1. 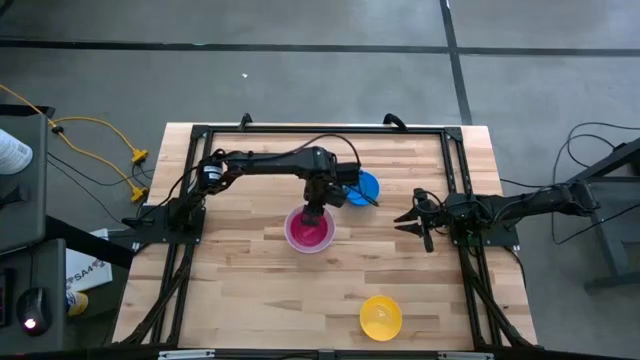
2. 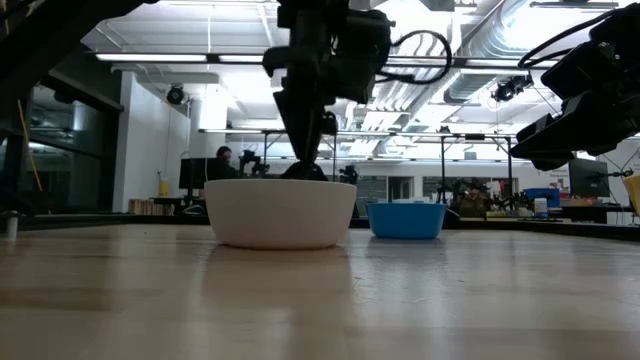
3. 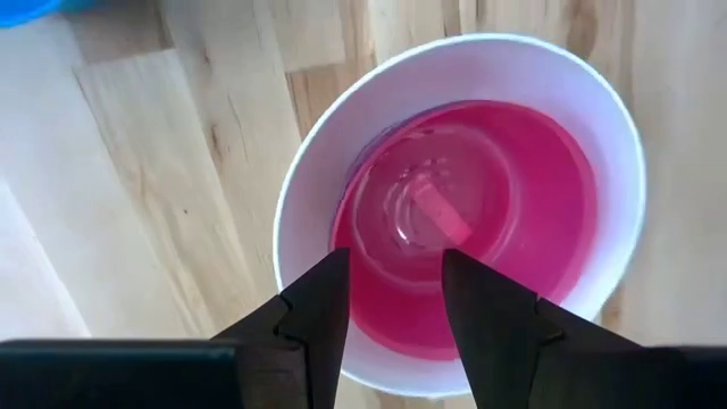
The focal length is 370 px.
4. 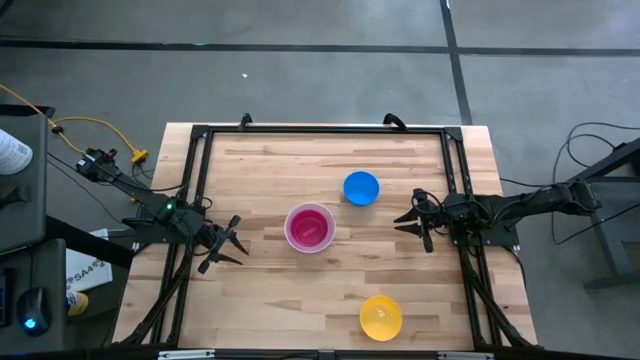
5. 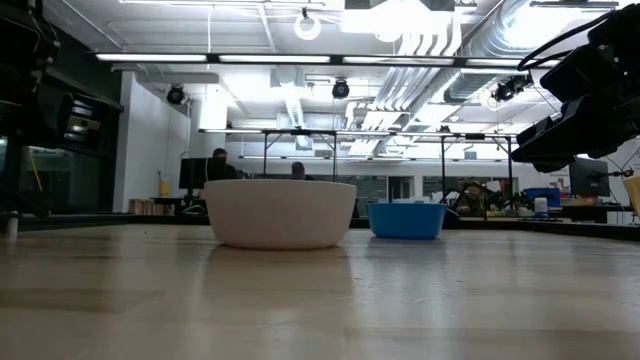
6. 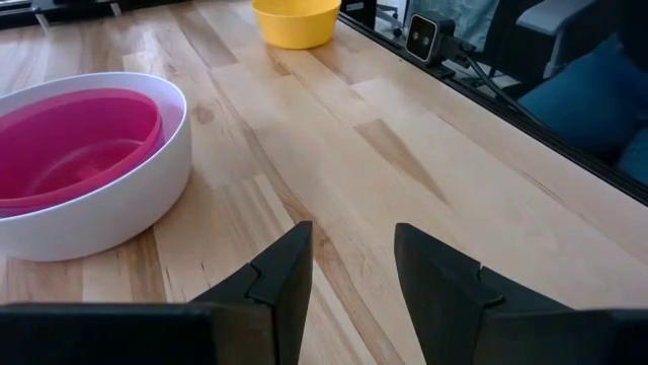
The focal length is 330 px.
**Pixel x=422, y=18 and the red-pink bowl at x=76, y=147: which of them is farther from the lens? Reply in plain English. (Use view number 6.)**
Pixel x=422, y=18 is deeper.

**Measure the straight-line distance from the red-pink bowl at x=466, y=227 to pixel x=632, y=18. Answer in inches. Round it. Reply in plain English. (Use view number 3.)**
Around 6 inches.

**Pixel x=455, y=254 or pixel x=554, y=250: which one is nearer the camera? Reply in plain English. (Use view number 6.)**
It's pixel x=455, y=254.

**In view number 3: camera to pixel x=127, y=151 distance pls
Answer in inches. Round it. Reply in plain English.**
I'd say 7 inches.

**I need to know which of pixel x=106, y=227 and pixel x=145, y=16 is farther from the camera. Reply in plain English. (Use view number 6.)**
That would be pixel x=145, y=16.

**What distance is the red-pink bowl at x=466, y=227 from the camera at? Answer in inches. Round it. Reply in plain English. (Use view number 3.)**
Approximately 8 inches.

